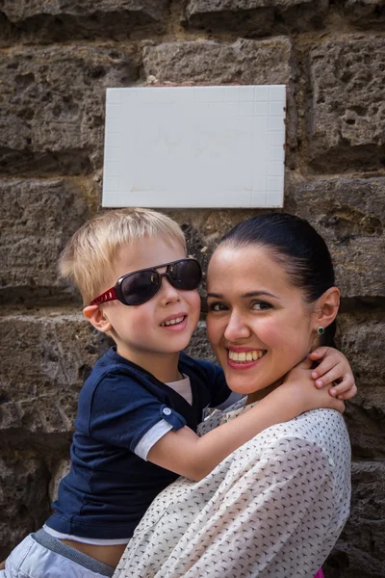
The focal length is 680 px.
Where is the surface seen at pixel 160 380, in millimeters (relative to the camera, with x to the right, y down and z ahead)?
(-90, 256, 1881)

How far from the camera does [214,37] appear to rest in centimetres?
243

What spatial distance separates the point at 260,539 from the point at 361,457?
1031mm

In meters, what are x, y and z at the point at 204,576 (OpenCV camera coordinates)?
(0.02, 0.56, 1.31)

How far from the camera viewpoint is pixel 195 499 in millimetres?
1471

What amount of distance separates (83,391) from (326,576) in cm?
110

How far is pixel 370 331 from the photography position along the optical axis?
223cm

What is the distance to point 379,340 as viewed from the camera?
2.22 metres

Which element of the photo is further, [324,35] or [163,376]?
[324,35]

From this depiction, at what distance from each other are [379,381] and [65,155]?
1.38 m

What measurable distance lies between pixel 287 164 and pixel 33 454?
138 cm

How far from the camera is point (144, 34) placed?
97.9 inches

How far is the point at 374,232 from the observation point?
226 cm

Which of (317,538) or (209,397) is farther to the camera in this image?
(209,397)

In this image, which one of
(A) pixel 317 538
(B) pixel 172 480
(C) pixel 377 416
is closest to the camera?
(A) pixel 317 538

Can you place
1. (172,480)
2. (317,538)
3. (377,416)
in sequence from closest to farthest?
(317,538)
(172,480)
(377,416)

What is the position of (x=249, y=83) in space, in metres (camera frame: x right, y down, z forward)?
(0.20, -0.72, 2.35)

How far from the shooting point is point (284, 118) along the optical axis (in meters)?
2.32

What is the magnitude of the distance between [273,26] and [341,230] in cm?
78

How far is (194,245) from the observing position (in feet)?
7.73

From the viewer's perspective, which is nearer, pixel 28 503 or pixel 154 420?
pixel 154 420

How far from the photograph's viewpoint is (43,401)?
2.41 metres

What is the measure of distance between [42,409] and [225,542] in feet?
4.08
